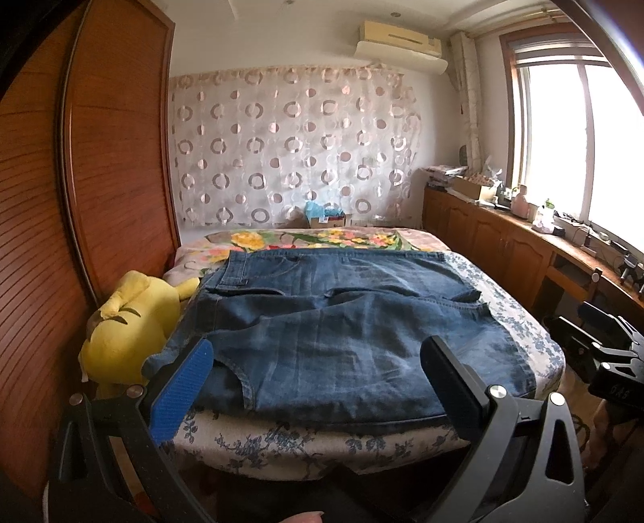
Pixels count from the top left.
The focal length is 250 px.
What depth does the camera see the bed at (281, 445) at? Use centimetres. 20.2 centimetres
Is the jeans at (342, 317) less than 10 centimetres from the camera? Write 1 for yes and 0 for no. 0
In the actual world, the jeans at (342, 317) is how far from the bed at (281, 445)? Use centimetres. 18.9 centimetres
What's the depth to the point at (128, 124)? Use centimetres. 63.4 centimetres
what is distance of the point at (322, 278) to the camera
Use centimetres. 49.4 centimetres
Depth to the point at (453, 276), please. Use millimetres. 508 millimetres
